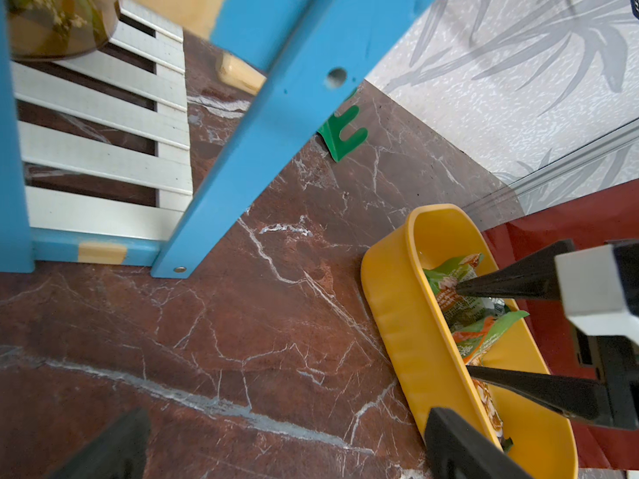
can u tell if the yellow tray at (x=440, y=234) is left or right of gripper
1: right
2: left

1

What is the remaining forward travel for the fingers to reach the yellow tray?
1: 13 cm
2: 24 cm

2

